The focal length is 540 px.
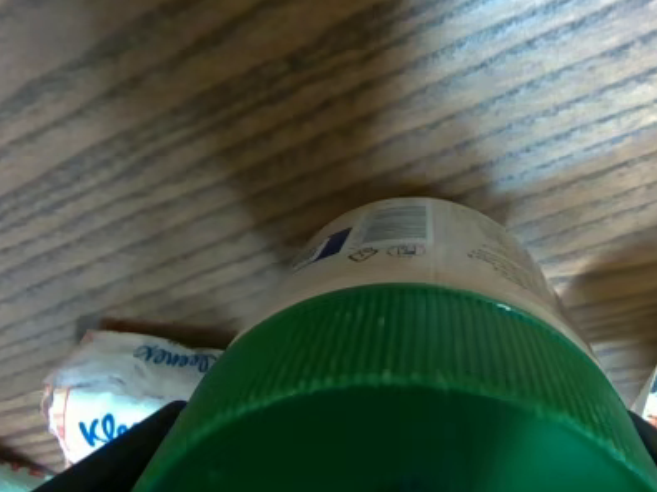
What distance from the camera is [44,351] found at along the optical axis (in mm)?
174

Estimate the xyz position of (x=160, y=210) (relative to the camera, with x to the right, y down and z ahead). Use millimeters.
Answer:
(-42, -9, 146)

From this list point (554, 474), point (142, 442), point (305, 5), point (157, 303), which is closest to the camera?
point (554, 474)

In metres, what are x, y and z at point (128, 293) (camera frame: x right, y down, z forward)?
(-0.055, 0.013, 0.161)

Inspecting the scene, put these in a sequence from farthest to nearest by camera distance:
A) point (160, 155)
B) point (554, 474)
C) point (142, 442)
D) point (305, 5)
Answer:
point (160, 155) → point (305, 5) → point (142, 442) → point (554, 474)

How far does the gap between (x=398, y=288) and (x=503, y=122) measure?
2.96 inches

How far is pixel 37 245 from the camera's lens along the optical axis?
15.4cm

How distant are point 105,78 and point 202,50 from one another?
2.3 centimetres

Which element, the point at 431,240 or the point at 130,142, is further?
the point at 130,142

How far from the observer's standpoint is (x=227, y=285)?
0.157 meters

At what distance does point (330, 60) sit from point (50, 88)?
0.064 meters

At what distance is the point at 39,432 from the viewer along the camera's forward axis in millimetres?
195

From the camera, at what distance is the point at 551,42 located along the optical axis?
115 mm

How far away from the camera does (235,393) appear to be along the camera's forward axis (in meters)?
0.058

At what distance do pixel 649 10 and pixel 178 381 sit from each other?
0.481 ft

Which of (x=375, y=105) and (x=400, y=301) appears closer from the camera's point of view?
(x=400, y=301)

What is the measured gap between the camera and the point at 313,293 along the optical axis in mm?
72

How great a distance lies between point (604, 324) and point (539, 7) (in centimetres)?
9.7

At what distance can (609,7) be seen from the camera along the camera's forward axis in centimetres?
11.0

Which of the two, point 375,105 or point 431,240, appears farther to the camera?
point 375,105

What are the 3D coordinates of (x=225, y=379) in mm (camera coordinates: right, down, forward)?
(-11, 15, 63)

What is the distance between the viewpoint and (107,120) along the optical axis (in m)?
0.134

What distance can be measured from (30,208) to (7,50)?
40 mm
